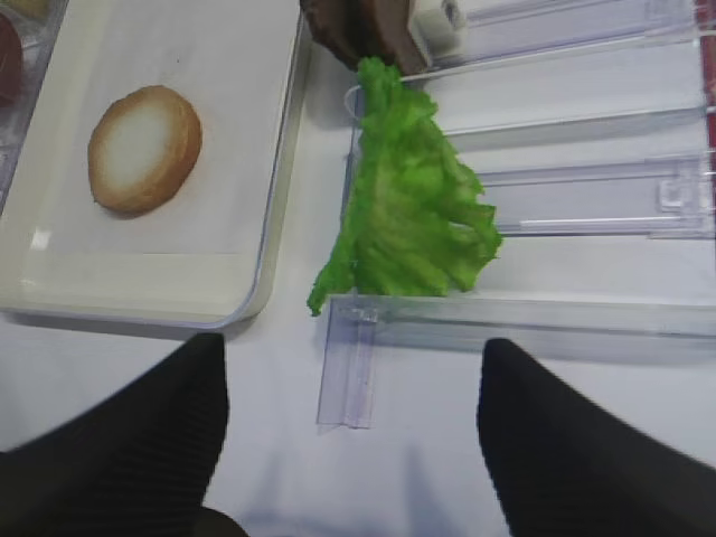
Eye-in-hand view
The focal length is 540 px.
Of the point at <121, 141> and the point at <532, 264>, the point at <532, 264> is lower.
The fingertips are 6.1 in off the table.
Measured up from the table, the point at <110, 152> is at 0.8 in.
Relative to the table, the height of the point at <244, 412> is 0.0 in.
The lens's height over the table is 10.5 in.
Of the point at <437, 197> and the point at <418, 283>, the point at <437, 197> is higher.
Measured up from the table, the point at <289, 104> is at 0.6 in.
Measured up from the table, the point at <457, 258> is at 1.5 in.
